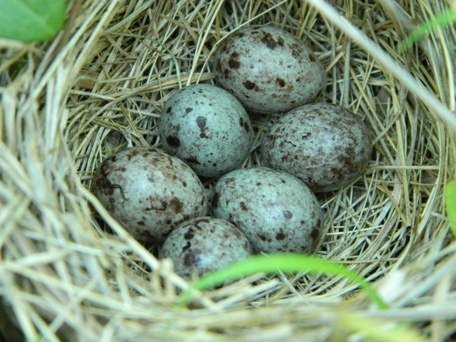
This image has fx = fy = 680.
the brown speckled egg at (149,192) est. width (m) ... 0.017
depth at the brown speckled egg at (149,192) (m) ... 0.126
